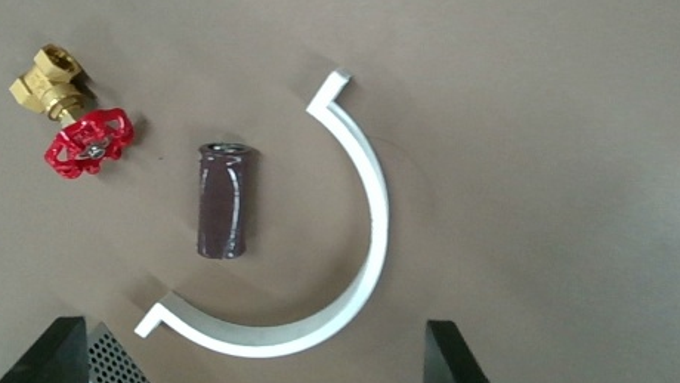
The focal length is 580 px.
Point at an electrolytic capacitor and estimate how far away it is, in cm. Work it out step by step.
Position in the image: (225, 198)
Endpoints: (225, 259), (227, 144)
Size in pixels = √((227 − 225)² + (259 − 144)²) = 115 px
Physical size ≈ 6.5 cm
Distance from the camera = focal length × physical size ÷ size in pixels = 580 × 6.5 ÷ 115 = 32.8 cm
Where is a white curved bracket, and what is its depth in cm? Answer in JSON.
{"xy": [352, 300], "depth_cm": 31.4}
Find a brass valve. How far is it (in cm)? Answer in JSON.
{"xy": [70, 116], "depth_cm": 32.5}
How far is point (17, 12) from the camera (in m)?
0.349
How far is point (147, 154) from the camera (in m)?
0.348
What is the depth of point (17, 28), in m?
0.351
